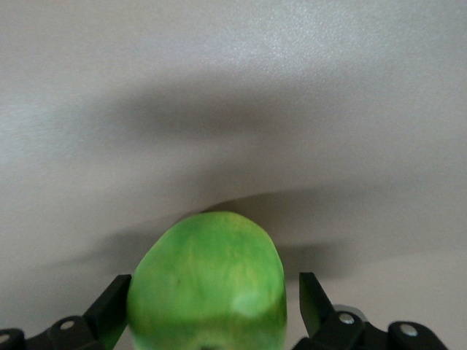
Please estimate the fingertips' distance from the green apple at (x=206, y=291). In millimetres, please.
about 49 millimetres
